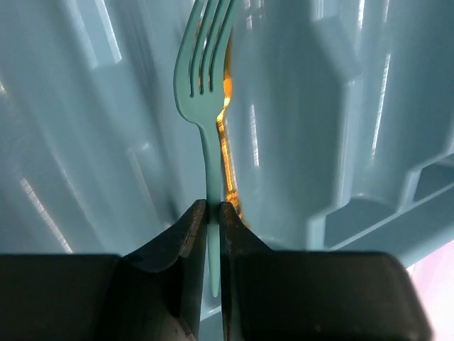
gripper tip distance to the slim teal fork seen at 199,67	7 cm.
